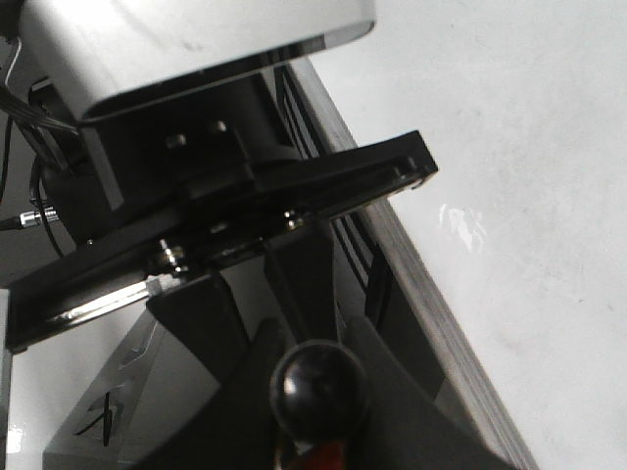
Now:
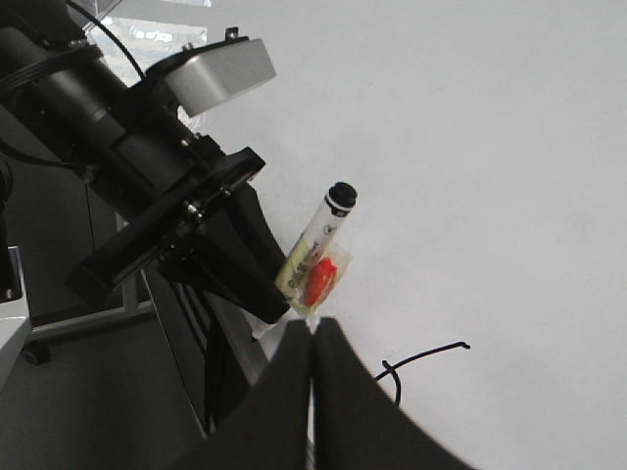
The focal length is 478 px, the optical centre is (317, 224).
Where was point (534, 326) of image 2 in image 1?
out of view
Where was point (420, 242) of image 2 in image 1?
out of view
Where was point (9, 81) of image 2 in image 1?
moved
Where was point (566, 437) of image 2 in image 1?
out of view
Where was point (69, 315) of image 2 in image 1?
hidden
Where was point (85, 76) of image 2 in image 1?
moved
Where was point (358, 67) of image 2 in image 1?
out of view
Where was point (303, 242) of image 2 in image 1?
moved
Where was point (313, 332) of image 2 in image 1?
on the gripper
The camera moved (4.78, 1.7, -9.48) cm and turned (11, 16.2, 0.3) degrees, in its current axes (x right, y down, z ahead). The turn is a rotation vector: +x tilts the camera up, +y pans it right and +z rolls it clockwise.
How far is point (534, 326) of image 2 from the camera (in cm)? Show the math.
Same point in image 1: out of view, so can't triangulate
Depth by eye: about 28.8 cm
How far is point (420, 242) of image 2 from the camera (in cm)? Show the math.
Same point in image 1: out of view, so can't triangulate
Depth by eye: about 35.0 cm
